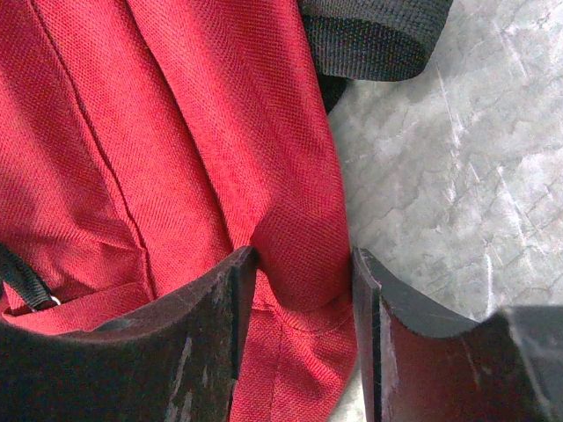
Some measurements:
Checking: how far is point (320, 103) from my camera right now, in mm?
132 mm, roughly.

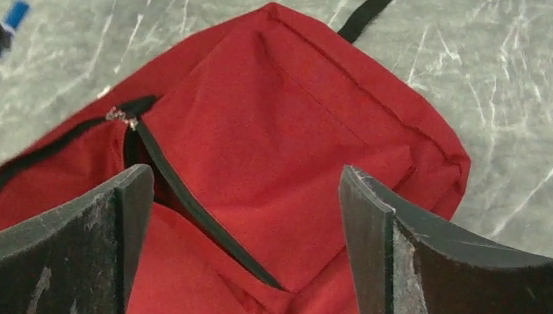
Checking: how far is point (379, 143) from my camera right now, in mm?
394 mm, roughly.

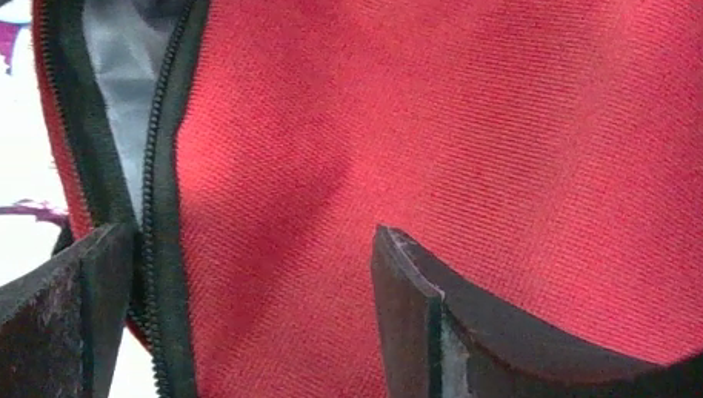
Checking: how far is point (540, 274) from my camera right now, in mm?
173 mm, roughly.

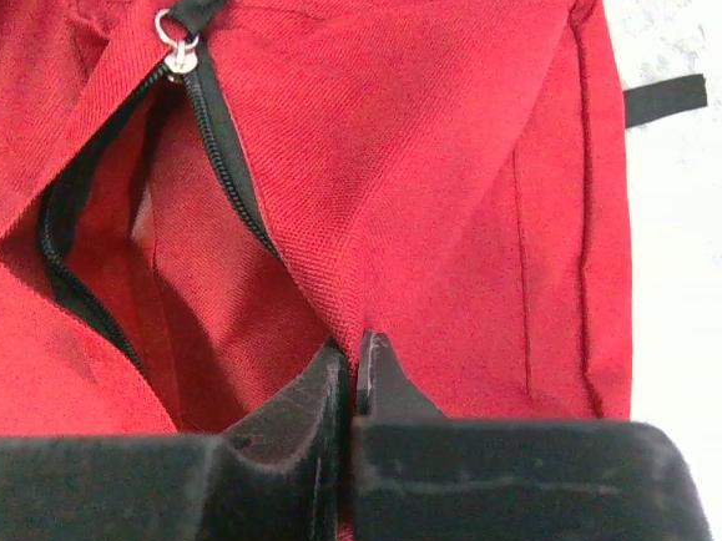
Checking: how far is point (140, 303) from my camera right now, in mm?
199 mm, roughly.

